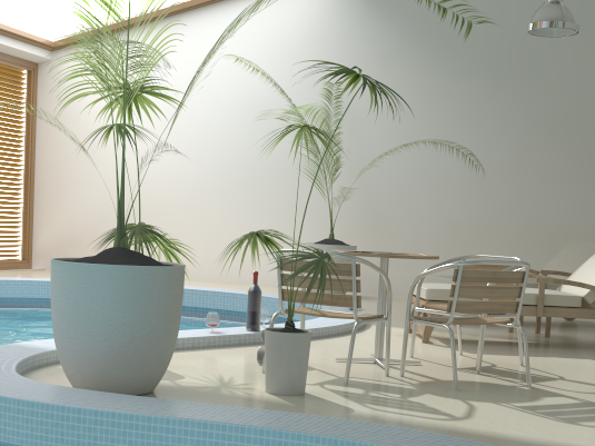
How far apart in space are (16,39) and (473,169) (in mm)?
6421

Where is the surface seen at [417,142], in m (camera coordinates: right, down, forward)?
(1.40, -0.92, 11.61)

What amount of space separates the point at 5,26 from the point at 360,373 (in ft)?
30.1

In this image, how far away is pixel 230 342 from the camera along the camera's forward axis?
271 inches

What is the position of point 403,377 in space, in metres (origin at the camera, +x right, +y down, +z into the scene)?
(0.63, 0.92, 5.83)

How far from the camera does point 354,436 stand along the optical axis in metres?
3.73

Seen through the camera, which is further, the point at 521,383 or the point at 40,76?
the point at 40,76

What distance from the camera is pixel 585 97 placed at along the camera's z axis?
40.1ft

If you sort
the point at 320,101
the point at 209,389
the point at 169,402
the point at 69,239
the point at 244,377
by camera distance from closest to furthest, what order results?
the point at 169,402
the point at 209,389
the point at 244,377
the point at 320,101
the point at 69,239

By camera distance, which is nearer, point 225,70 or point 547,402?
point 547,402

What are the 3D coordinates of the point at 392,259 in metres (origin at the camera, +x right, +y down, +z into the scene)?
(1.24, 0.48, 12.92)

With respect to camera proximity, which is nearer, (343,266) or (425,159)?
(343,266)

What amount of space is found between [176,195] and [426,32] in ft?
13.3

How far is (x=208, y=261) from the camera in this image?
1373cm

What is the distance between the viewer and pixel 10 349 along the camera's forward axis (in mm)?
5565

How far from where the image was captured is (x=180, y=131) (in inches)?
547

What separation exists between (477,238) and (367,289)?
5.20ft

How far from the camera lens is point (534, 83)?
12403 millimetres

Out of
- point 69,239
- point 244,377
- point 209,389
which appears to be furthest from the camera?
point 69,239

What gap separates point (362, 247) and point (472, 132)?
2036mm

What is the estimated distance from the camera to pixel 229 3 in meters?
13.7

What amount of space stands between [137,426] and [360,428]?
0.91 meters

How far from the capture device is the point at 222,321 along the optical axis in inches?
431
